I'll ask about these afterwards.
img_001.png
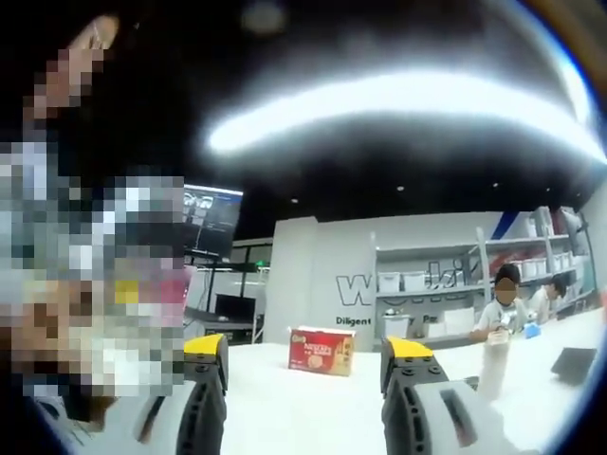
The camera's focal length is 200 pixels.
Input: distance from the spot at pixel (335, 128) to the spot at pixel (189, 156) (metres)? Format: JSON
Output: {"answer_m": 1.89}
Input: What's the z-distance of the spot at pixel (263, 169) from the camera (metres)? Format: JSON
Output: {"answer_m": 2.48}
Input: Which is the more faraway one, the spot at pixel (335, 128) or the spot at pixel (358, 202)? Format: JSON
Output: {"answer": "spot at pixel (358, 202)"}
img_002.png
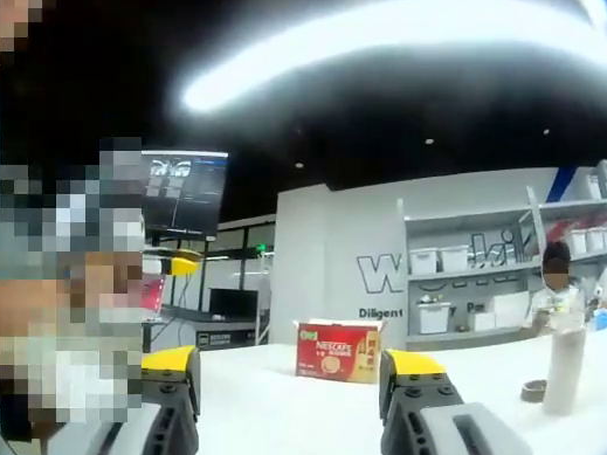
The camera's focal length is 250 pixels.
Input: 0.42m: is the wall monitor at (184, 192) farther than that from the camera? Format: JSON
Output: {"answer": true}
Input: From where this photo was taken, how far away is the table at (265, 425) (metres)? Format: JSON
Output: {"answer_m": 0.32}
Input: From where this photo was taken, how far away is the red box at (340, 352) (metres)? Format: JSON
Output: {"answer_m": 0.63}
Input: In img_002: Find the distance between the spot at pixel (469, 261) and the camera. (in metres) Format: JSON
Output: {"answer_m": 2.35}
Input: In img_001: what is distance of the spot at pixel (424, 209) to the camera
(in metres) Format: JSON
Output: {"answer_m": 2.75}
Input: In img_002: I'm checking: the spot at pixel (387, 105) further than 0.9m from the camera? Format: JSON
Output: {"answer": true}
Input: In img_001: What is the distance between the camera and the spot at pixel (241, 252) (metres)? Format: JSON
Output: {"answer_m": 4.50}
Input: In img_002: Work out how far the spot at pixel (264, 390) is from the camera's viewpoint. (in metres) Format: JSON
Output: {"answer_m": 0.51}
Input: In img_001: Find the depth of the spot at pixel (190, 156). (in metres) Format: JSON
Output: {"answer_m": 2.17}
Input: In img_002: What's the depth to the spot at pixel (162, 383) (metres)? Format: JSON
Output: {"answer_m": 0.07}
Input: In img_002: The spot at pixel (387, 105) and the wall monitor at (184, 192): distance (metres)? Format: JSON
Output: {"answer_m": 2.00}
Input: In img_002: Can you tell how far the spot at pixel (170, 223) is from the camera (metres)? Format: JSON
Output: {"answer_m": 0.80}
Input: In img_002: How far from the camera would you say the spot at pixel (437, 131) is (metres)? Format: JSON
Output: {"answer_m": 2.20}
